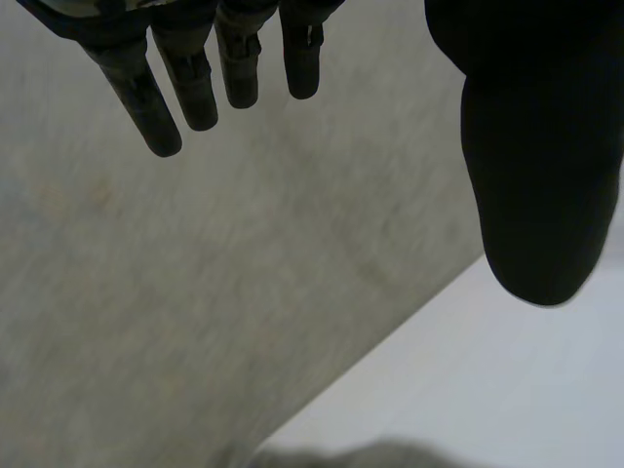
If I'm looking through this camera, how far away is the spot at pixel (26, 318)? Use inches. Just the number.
18.2
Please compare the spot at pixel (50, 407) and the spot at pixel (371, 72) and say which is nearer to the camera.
spot at pixel (50, 407)
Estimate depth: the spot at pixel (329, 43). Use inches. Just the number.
25.5
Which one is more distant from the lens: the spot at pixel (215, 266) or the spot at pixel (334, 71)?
spot at pixel (334, 71)
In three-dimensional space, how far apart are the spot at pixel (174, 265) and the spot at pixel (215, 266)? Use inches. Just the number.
2.2
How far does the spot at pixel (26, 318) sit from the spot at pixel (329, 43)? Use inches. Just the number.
23.7
